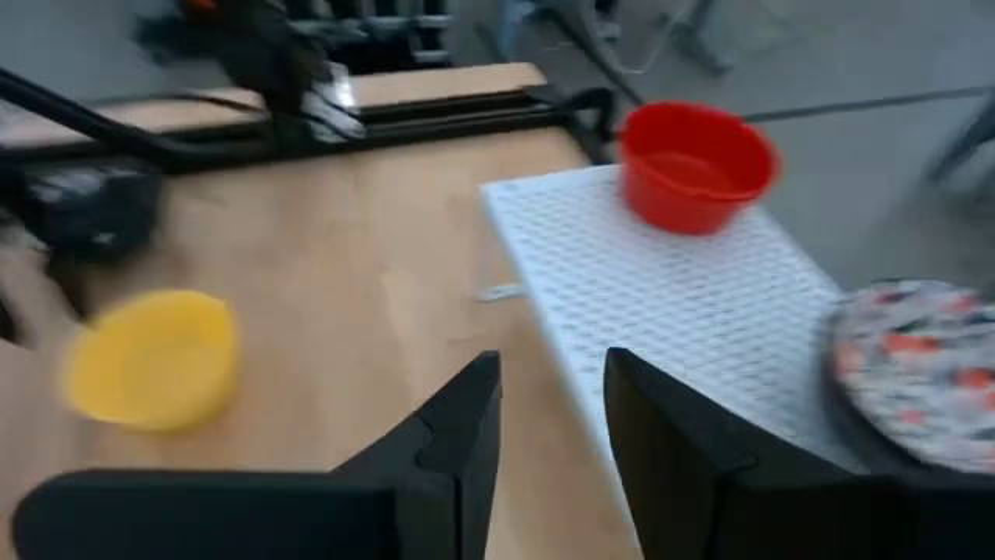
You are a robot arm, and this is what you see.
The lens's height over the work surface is three hundred ninety-six millimetres.
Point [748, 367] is one hundred thirty-four millimetres above the work surface.
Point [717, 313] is one hundred thirty-three millimetres above the work surface.
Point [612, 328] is one hundred thirty-five millimetres above the work surface.
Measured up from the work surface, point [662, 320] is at one hundred thirty-four millimetres.
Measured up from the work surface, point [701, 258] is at one hundred thirty-two millimetres.
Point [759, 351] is one hundred thirty-five millimetres above the work surface.
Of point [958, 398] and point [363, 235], point [958, 398] is higher.
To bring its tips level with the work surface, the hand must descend three hundred two millimetres.
